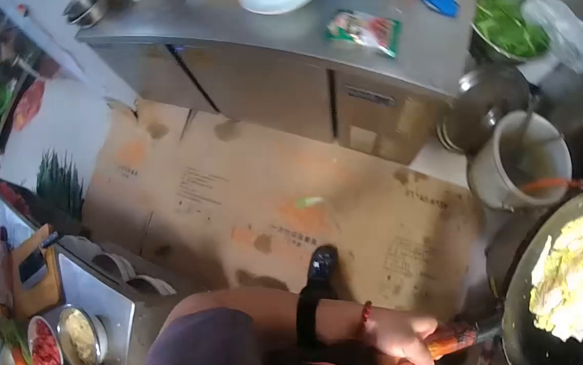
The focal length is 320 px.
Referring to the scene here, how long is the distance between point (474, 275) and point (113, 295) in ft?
4.719

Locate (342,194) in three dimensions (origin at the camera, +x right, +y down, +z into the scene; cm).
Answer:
(23.7, 5.8, 147.0)

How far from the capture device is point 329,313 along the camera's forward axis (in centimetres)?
33.3

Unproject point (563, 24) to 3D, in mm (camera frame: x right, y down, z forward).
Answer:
(958, -659, 762)

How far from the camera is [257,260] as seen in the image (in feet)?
4.711

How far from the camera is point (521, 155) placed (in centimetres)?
104.5

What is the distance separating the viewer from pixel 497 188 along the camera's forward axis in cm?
106.9

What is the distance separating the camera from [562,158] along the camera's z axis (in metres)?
0.954

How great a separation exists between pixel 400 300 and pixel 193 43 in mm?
1329

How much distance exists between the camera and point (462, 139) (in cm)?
132.0

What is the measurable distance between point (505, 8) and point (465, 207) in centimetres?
96.3

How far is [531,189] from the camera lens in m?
1.015

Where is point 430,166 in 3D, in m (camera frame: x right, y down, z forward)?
(0.674, -0.087, 1.445)

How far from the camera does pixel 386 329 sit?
31.5 centimetres

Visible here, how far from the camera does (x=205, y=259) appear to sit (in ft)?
4.768
